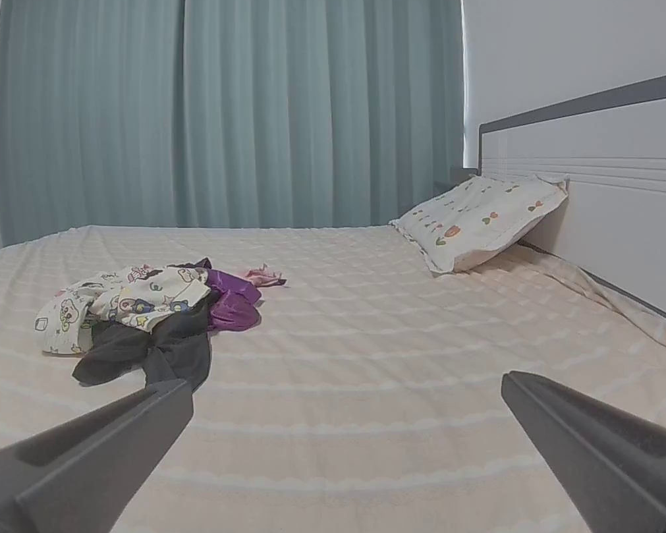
Can you tell if the point at [178, 510] is more than 4.9 inches away from the camera? Answer yes or no.
Answer: yes
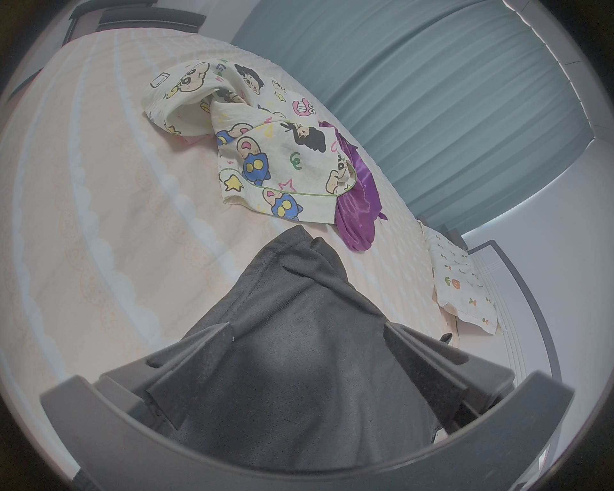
Can you tell if the point at [209, 121] is more than 2 inches away from the camera? Answer yes or no.
Answer: yes
